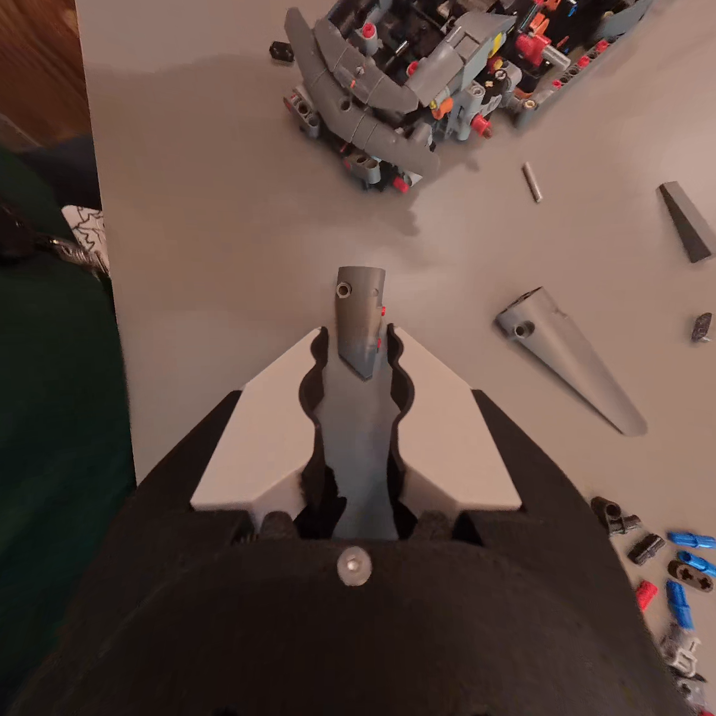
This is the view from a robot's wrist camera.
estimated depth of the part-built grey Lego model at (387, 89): 138 mm
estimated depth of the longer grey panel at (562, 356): 146 mm
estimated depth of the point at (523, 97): 169 mm
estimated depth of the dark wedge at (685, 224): 159 mm
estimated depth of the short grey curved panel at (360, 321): 147 mm
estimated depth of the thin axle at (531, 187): 169 mm
